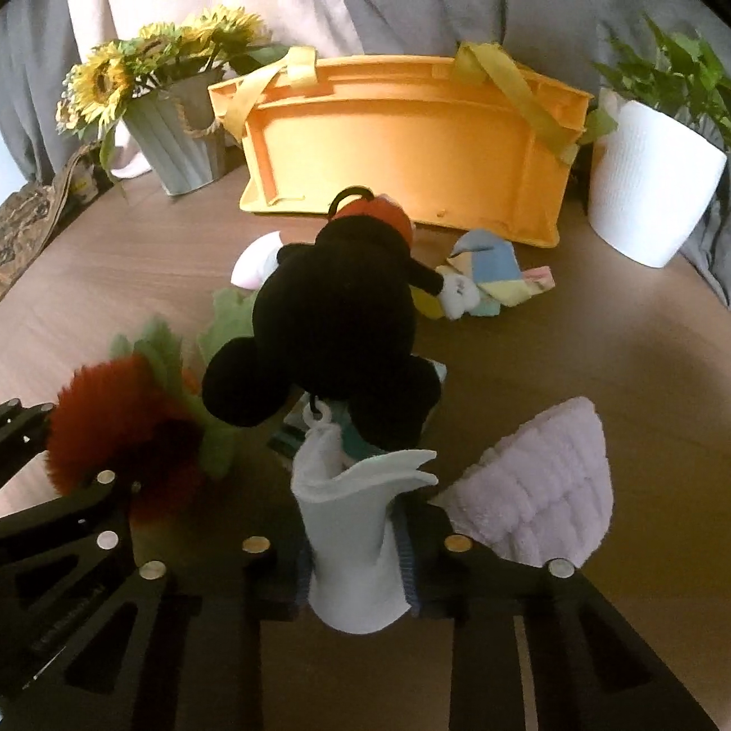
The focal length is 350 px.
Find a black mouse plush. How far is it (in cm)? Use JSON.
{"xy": [335, 310], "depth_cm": 11.7}
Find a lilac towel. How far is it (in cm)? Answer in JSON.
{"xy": [535, 498], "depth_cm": 9.8}
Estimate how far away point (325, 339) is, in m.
0.117
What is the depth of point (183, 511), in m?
0.150
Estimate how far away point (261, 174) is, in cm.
25.3
